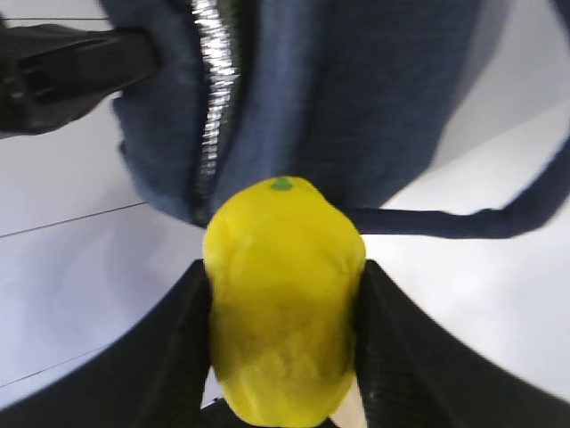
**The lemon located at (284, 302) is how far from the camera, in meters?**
0.101

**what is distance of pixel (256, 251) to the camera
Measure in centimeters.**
10.4

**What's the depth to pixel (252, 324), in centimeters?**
10.2

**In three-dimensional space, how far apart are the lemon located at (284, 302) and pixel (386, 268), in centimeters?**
28.4

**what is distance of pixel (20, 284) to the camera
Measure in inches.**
28.6

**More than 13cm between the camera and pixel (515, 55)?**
yep

